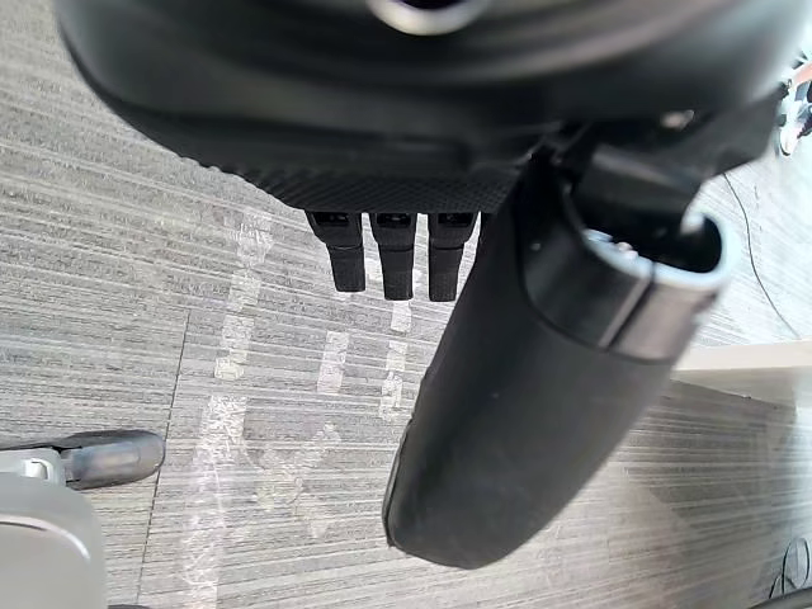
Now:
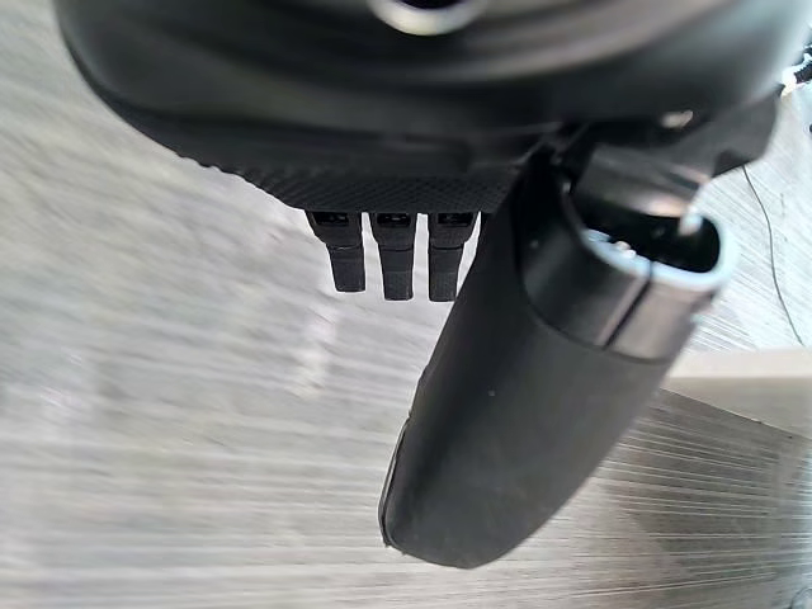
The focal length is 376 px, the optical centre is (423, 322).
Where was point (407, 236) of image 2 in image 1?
on the gripper
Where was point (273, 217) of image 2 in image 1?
hidden
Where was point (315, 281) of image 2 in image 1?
[390, 322]
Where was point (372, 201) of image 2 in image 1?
on the gripper
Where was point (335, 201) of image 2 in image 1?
on the gripper
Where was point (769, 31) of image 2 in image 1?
on the gripper
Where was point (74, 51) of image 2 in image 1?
on the gripper
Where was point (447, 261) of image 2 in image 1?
on the gripper
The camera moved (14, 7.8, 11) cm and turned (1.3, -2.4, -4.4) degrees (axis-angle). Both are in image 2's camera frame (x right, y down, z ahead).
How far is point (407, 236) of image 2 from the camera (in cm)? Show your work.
In image 1: it moves with the camera, so can't triangulate
Estimated depth ≈ 14.0 cm
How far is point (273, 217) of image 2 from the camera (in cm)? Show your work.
In image 1: hidden, so can't triangulate
Estimated depth ≈ 57.8 cm
